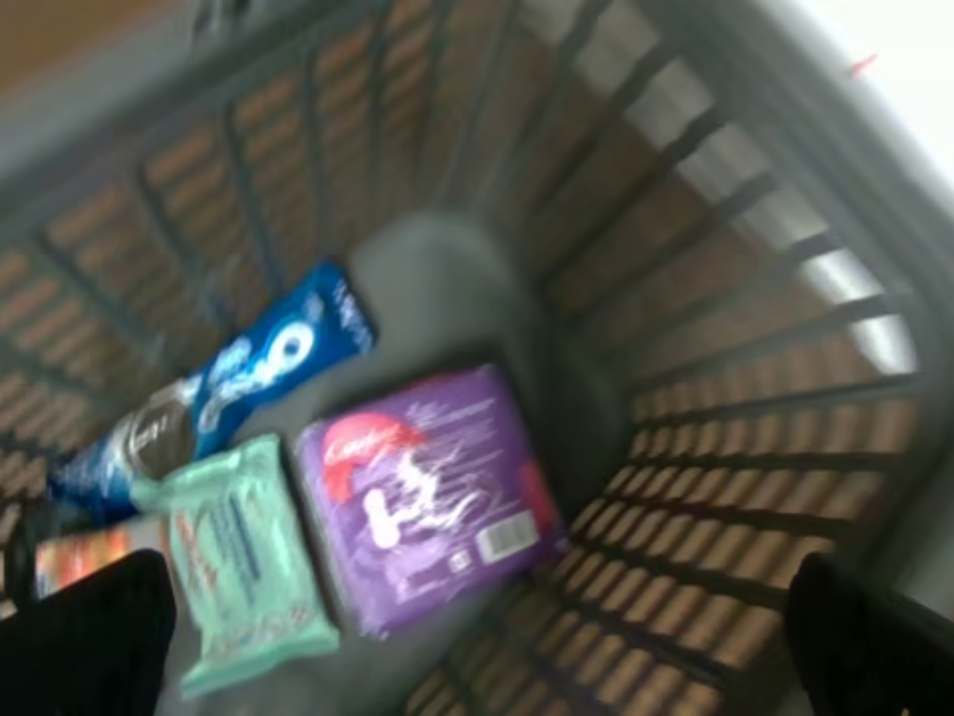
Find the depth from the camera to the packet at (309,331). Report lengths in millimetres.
391 millimetres, roughly.
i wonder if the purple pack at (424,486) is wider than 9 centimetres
yes
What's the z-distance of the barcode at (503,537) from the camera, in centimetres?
Maybe 36.9 centimetres.
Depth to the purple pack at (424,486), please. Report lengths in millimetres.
The purple pack at (424,486) sits about 360 millimetres away.
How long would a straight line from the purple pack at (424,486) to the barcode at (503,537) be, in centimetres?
5.5 centimetres
